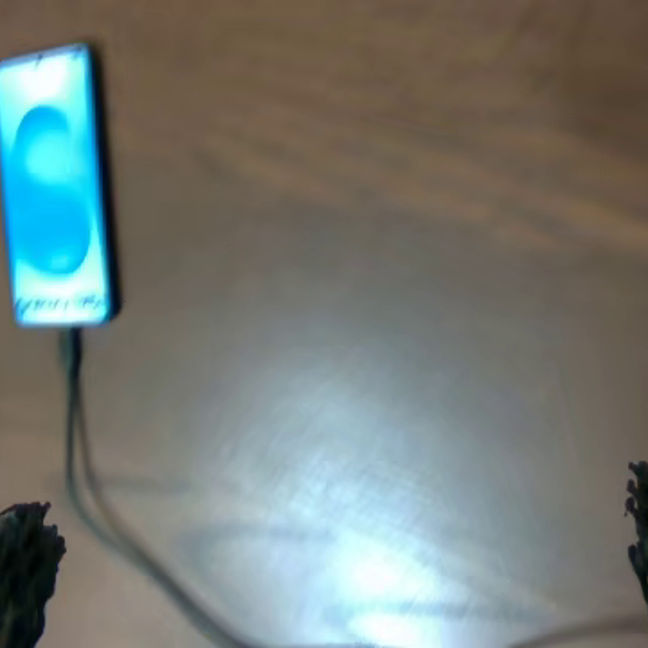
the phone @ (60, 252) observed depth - 34.6 cm.
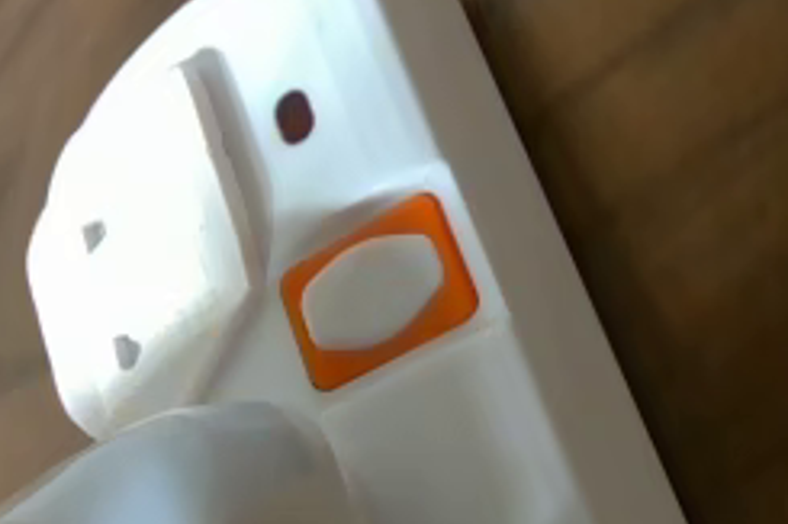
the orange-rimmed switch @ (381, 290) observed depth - 11.5 cm.
